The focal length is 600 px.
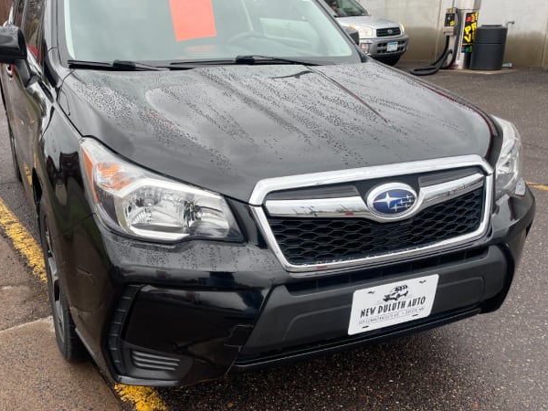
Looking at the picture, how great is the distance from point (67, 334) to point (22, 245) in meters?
1.63

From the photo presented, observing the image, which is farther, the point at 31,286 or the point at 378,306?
the point at 31,286

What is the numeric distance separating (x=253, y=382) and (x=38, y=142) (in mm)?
1354

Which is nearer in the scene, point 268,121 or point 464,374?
point 268,121

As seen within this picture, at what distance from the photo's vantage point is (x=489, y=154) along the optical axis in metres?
2.22

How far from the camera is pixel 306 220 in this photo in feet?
6.07

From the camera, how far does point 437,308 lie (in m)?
2.09

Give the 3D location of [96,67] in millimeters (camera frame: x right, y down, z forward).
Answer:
(-762, -593, 2563)

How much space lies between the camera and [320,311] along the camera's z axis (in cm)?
185

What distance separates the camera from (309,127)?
2.13 meters

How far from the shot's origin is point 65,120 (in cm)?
220

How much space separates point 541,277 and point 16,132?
3321mm

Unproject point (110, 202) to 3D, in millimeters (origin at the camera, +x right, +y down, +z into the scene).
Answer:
(-499, -10, 1814)

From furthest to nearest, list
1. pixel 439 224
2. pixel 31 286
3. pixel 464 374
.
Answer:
pixel 31 286
pixel 464 374
pixel 439 224

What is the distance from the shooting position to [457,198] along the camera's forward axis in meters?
2.08

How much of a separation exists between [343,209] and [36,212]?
5.88ft

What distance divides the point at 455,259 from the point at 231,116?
928 mm

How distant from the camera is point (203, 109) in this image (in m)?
2.20

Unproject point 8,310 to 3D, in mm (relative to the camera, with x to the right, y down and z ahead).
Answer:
(-1370, 539, 3011)

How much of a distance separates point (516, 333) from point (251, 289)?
1.70 meters

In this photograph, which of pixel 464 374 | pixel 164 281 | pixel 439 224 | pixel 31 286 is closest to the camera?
pixel 164 281

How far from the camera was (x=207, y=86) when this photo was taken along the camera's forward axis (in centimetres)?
244
